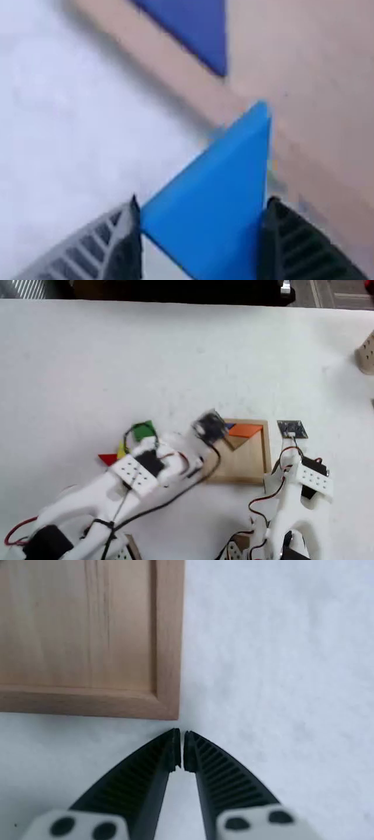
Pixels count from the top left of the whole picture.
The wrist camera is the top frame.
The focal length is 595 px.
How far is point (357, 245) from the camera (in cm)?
15.0
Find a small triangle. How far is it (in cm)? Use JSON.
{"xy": [215, 198], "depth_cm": 11.7}
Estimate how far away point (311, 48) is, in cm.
15.9
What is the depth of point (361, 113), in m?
0.154
